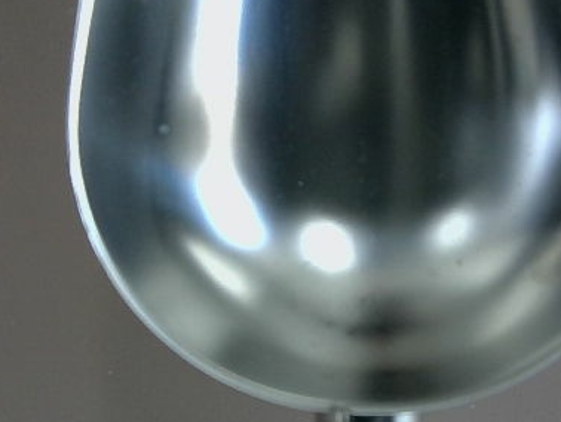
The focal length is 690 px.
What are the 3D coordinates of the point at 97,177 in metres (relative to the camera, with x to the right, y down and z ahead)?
(-0.032, -0.006, 0.123)

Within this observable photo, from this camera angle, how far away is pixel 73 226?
0.237 metres

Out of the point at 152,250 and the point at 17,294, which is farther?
the point at 17,294

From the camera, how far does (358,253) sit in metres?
0.123

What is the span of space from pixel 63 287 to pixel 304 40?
150mm

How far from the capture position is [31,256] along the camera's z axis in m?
0.239

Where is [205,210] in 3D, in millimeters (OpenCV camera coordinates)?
(-14, 0, 125)

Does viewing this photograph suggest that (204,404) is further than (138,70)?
Yes

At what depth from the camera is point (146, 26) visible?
0.131 m

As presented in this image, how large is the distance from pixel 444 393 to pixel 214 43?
0.075 metres

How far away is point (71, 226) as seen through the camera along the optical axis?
0.237 metres

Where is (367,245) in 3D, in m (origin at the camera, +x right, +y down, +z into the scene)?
(0.016, 0.006, 0.123)

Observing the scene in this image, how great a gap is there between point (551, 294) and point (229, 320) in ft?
0.194

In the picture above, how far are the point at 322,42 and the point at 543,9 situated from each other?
4.3 cm

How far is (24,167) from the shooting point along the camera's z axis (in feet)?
0.773

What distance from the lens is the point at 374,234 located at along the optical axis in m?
0.123

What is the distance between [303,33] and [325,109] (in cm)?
1.4

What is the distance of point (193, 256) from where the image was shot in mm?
122

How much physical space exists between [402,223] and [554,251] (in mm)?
29

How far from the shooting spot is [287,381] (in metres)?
0.111

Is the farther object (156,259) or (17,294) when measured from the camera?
(17,294)
